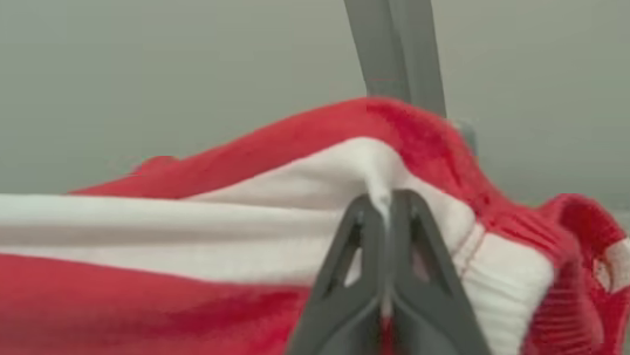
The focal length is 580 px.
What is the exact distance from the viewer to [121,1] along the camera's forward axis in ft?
1.824

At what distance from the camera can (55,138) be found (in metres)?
0.708

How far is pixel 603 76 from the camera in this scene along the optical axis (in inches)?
18.30

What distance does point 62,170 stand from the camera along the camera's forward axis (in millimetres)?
744

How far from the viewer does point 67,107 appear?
0.671 meters

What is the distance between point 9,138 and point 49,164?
5.4 cm

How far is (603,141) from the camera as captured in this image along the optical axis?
1.657ft

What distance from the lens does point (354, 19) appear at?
499 millimetres

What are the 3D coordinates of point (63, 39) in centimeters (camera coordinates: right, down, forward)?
(-25.5, -14.1, 60.6)

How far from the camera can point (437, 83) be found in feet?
1.691

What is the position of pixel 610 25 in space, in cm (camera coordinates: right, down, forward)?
(23.3, -12.0, 43.5)

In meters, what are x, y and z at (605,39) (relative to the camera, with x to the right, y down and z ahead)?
(0.234, -0.111, 0.444)

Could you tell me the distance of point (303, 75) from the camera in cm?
55.8
